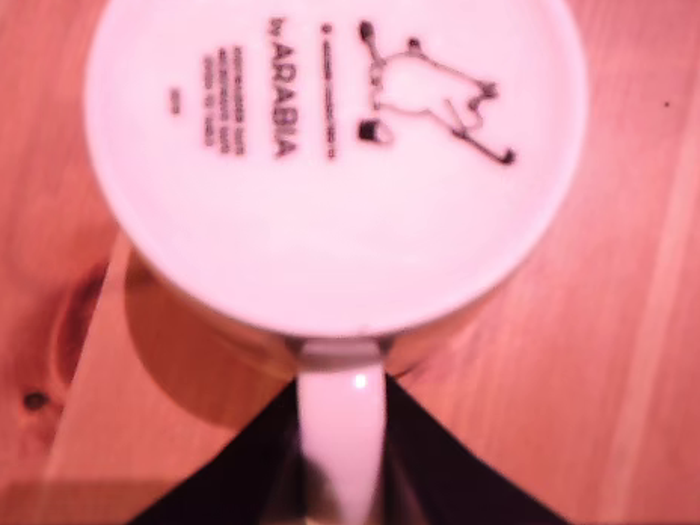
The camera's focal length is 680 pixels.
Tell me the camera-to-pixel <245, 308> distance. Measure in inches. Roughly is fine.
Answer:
4 inches.
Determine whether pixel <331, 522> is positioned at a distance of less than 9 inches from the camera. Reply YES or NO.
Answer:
YES.
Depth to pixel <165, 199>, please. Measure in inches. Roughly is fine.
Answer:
4 inches.
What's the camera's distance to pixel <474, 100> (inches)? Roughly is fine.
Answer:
4 inches.
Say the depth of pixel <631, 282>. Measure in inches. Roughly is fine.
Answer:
7 inches.
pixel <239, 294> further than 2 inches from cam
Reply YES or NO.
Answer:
YES.
